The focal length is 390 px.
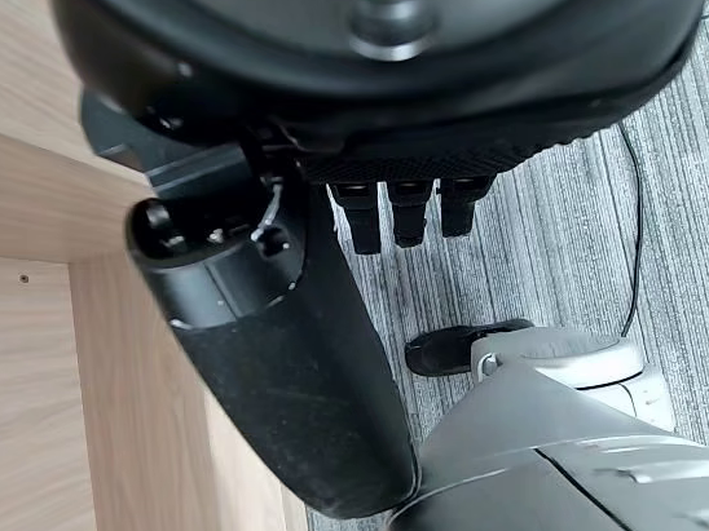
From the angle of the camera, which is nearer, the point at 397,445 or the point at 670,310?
the point at 397,445

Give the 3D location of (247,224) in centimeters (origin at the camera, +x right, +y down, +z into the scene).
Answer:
(-1.9, -0.7, 6.9)

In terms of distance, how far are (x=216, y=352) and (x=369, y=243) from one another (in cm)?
8.8

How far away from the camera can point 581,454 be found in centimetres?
9.6

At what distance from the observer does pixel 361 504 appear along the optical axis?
0.095 m

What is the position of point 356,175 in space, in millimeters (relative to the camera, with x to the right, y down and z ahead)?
(0, -17, 74)

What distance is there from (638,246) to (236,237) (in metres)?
0.601

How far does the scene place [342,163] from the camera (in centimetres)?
7.0

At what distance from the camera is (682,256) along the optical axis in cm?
49.9

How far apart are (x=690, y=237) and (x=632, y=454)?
0.560 metres

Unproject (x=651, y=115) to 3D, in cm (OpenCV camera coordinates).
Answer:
(39.9, -20.2, 52.0)

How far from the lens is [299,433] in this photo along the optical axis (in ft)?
0.267

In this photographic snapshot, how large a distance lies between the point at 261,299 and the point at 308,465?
0.044 meters

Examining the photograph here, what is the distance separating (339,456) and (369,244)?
0.273 ft

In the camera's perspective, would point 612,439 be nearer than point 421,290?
Yes

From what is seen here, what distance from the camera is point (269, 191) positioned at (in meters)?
0.068

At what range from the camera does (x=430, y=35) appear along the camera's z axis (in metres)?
0.049

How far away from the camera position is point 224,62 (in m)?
0.049

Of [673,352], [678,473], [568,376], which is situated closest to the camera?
[678,473]

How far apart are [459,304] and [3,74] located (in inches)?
20.47

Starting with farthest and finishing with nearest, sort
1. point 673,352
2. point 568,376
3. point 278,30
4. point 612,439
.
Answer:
point 673,352
point 568,376
point 612,439
point 278,30

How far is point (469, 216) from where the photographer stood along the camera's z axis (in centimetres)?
13.9

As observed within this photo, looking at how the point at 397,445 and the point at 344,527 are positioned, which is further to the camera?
the point at 344,527
